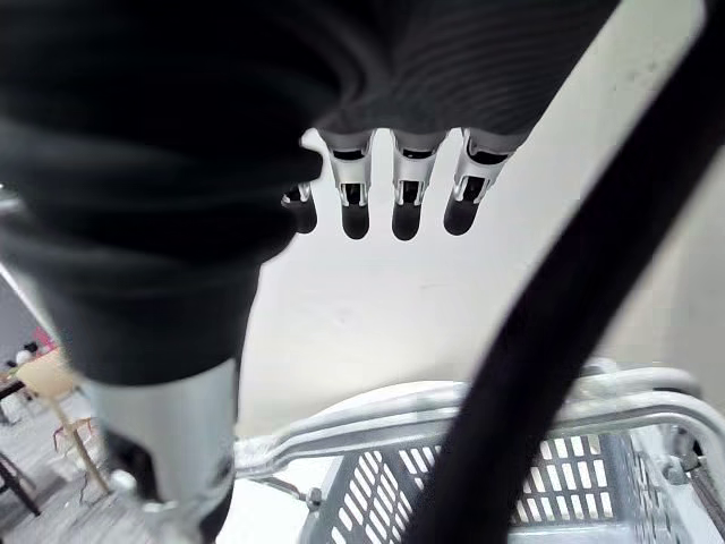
- Depth reading at the spot at pixel (445, 479)? No need to be exact.
- That's 4 cm.
- Depth reading at the spot at pixel (510, 39)? No need to be exact.
- That's 6 cm.
- Depth reading at the spot at pixel (117, 410)? No need to be exact.
- That's 6 cm.
- Depth reading at the spot at pixel (544, 500)? No need to be exact.
- That's 34 cm.
- Depth reading at the spot at pixel (390, 279)? No need to be exact.
- That's 59 cm.
